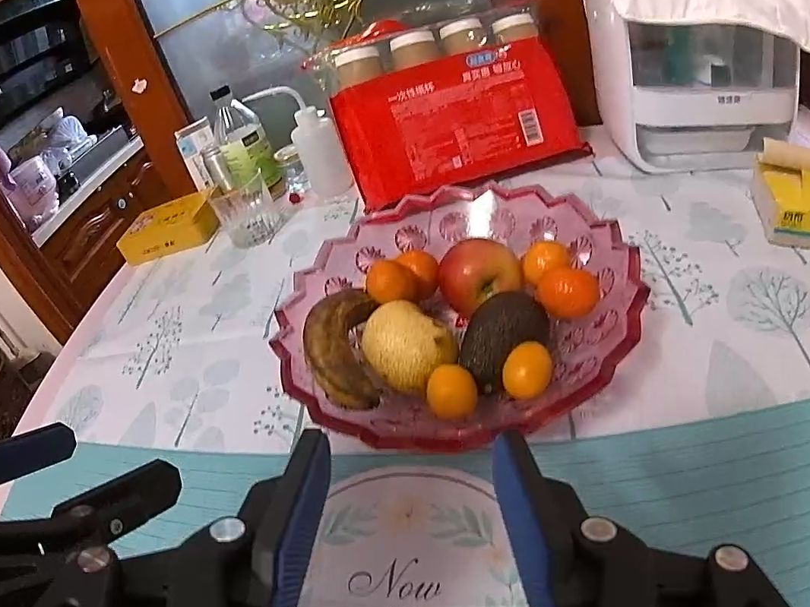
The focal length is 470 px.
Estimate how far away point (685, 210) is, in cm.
42.5
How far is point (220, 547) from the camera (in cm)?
7.2
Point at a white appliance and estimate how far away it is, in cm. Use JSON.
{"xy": [697, 17], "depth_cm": 31.5}
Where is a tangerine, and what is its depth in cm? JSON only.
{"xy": [567, 292], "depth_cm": 30.4}
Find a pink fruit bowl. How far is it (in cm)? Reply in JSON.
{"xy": [588, 349], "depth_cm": 29.2}
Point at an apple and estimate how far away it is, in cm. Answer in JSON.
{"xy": [478, 267], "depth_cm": 35.2}
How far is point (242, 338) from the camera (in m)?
0.46
